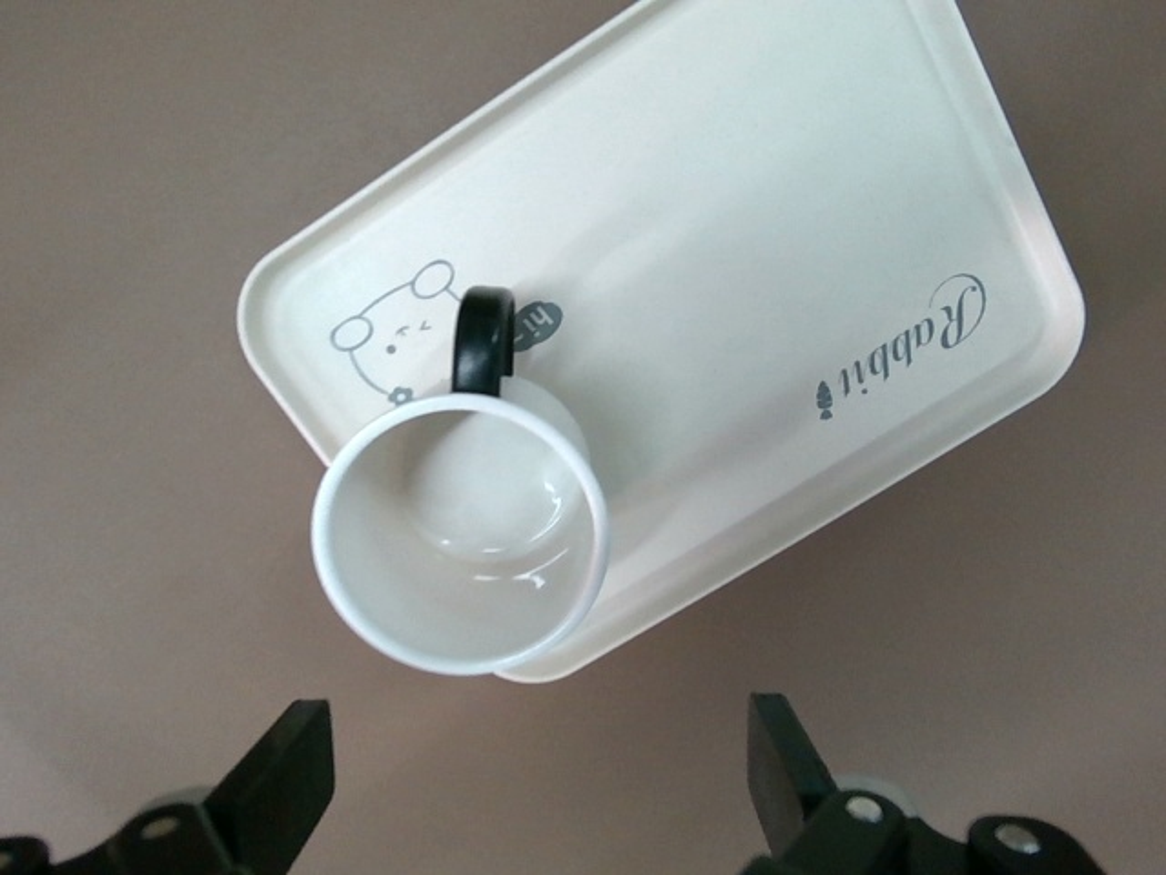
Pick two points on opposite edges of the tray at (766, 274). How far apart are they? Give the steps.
True size ≈ 22.6 cm
Opposite edges: (536, 72), (809, 531)
Size in pixels = √((809 - 536)² + (531 - 72)²) = 534 px
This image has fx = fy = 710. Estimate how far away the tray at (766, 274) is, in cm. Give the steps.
Distance from the camera = focal length × true size / size in pixels = 710 × 22.6 / 534 = 30.0 cm
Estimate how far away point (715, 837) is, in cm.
35.9
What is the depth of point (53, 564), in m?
0.31
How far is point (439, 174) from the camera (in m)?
0.28
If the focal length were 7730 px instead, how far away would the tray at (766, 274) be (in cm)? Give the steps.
Distance from the camera = focal length × true size / size in pixels = 7730 × 22.6 / 534 = 327.1 cm
